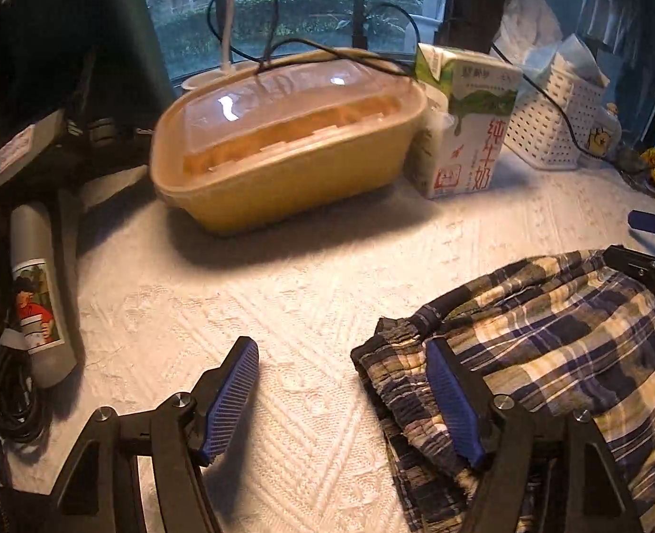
At what distance from the camera does the spot at pixel (356, 483) appear? Round it.
9 cm
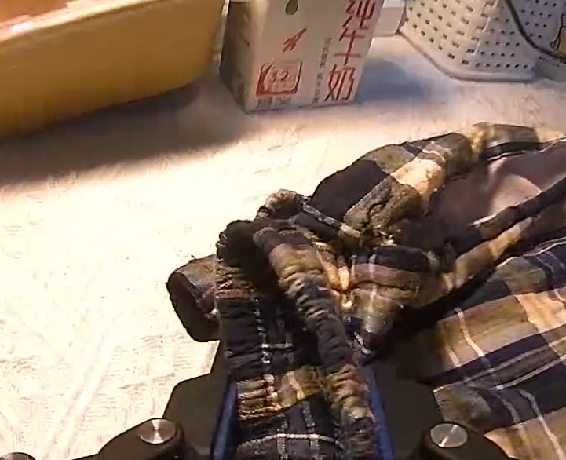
At what distance from the camera does the spot at pixel (23, 192) appear? Round it.
16 cm
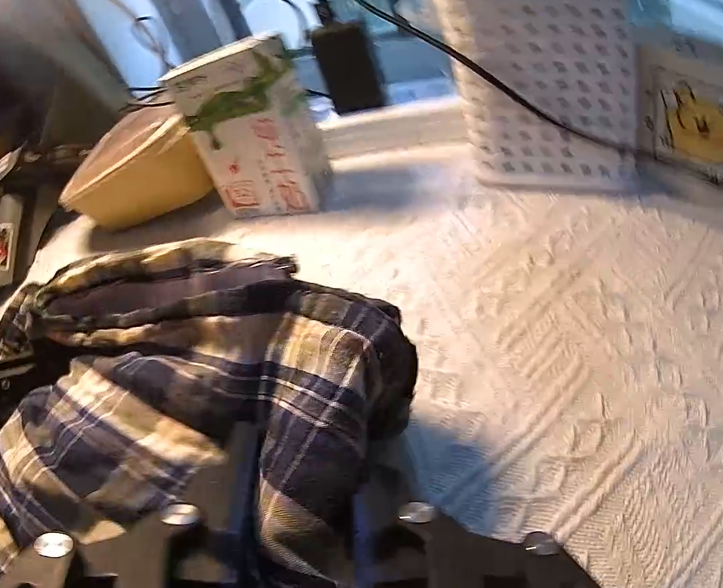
At what distance from the camera does the spot at pixel (200, 5) appear? Round it.
145 cm
